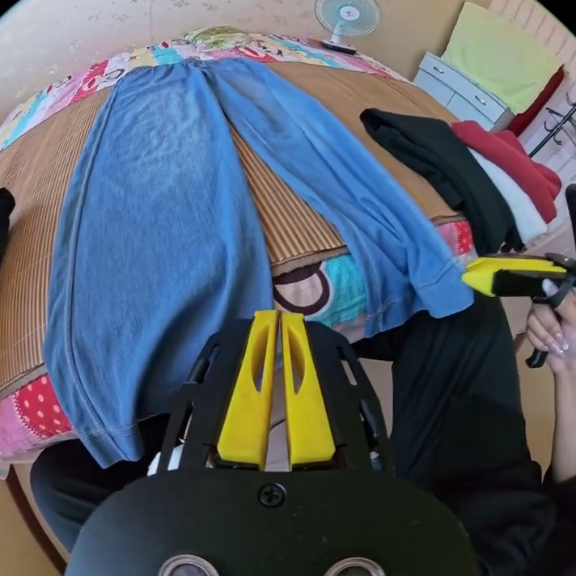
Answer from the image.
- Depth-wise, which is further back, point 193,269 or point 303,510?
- point 193,269
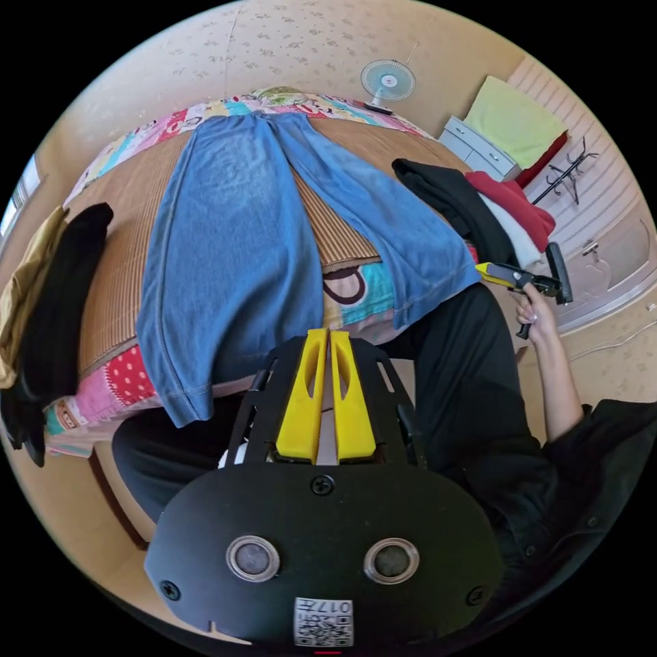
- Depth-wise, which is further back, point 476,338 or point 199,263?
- point 476,338
